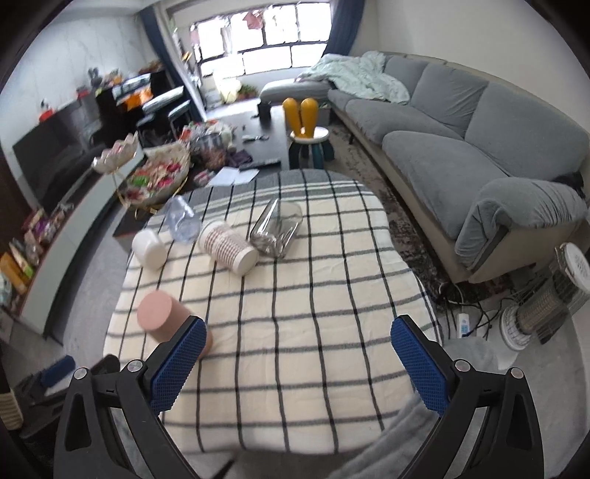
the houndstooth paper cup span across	0.058 m.
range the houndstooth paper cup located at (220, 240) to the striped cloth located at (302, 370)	0.236 m.
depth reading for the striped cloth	0.275 m.
